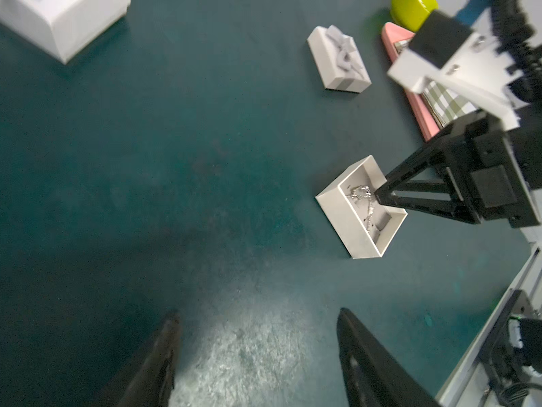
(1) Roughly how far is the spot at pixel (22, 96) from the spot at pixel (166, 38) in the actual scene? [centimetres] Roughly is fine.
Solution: 12
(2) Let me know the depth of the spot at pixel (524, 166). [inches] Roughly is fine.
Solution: 6
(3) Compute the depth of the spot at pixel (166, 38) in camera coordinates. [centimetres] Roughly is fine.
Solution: 20
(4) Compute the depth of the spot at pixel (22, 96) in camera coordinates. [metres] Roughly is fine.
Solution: 0.13
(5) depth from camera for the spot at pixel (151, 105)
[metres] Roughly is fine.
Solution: 0.17
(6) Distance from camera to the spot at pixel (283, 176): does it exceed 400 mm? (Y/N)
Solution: N
